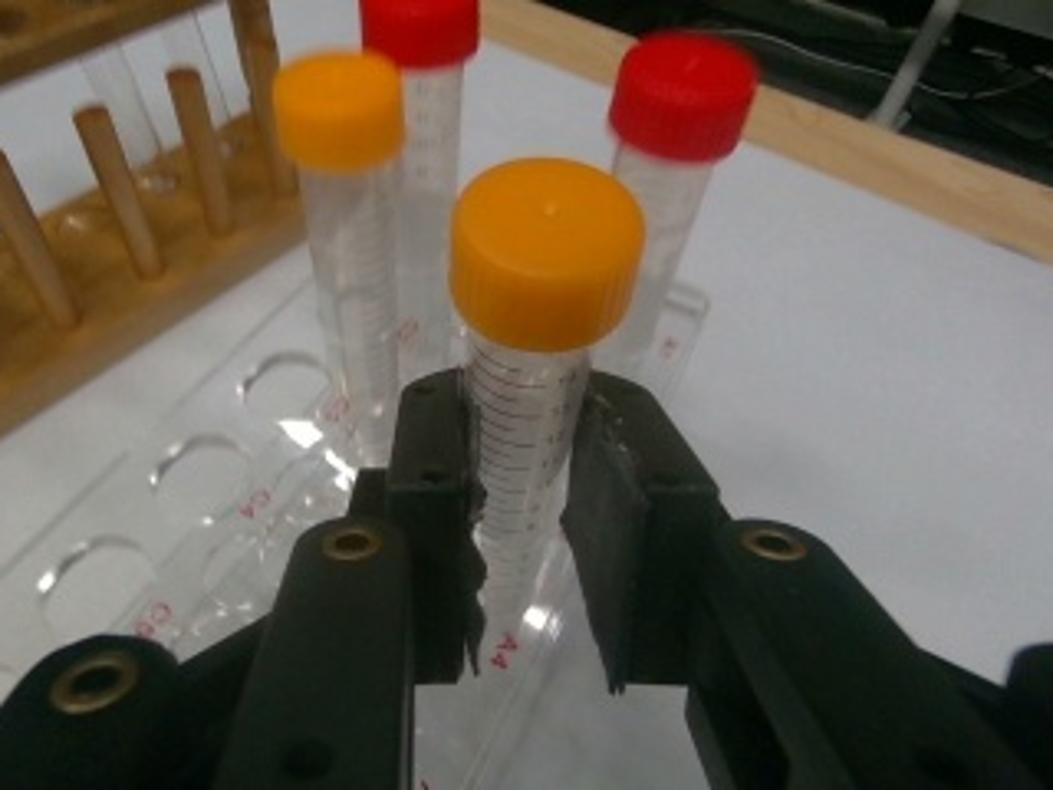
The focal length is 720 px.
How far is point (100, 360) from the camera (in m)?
0.226
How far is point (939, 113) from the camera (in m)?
1.531
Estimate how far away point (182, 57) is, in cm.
36.0
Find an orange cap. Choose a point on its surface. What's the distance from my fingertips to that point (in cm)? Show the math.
Where the fingertips would meet: at (506, 436), depth ≈ 11.2 cm
Orange cap: at (544, 222), depth ≈ 6.4 cm
Ahead = object depth - fingertip depth = 6.4 - 11.2 = -4.8 cm
Right of the fingertips ≈ 0.0 cm
Down from the fingertips ≈ -2.2 cm
Total distance = √(ahead² + right² + down²) = √((-4.8)² + 0.0² + (-2.2)²) = 5.3 cm
